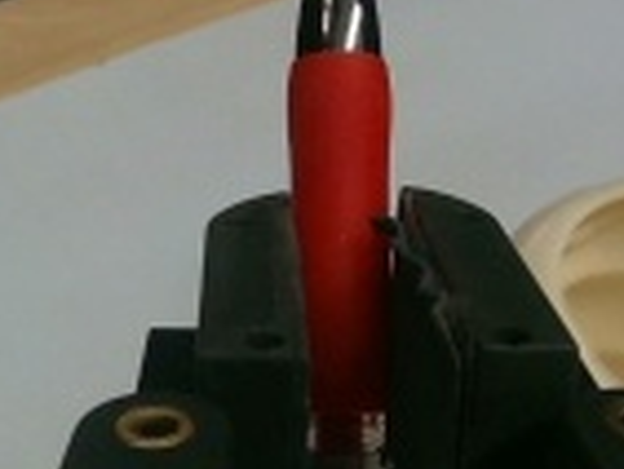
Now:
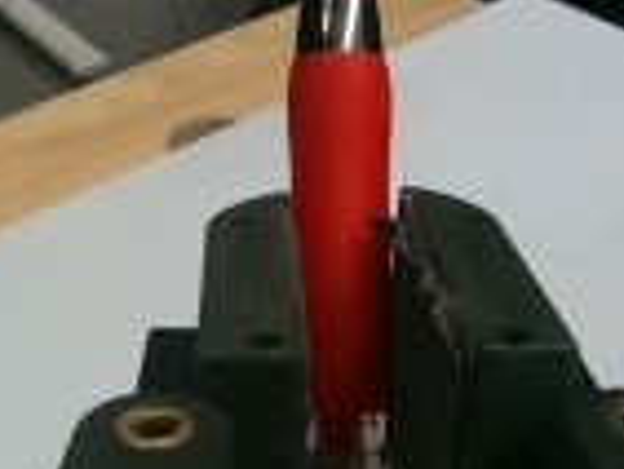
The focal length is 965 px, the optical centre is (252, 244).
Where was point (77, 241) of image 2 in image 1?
[209, 62]
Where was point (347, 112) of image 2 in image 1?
moved
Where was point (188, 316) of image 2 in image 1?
hidden
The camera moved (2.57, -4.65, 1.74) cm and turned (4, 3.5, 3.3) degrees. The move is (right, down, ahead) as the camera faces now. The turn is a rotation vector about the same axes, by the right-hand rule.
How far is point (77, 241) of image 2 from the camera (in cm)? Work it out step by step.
Match in image 1: (209, 62)
Lens distortion: small
Corrected for the turn = (209, 62) rotated by (-4, -3.5, -3.3) degrees = (142, 135)
Parallax in y = 135 - 241 = -106 px
Pixels from centre = 135 - 244 = -109 px
Depth = (focal length * move down - pixels from centre * move ahead) / parallax = (965 * (-4.65) - (-109) * 1.74) / (-106) = (-4487.25 - (-189.66)) / (-106) = -4297.59 / (-106) = 40.5 cm
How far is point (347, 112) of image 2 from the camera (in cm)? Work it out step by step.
Match in image 1: it moved, so can't triangulate
Depth by eye ~ 9.5 cm
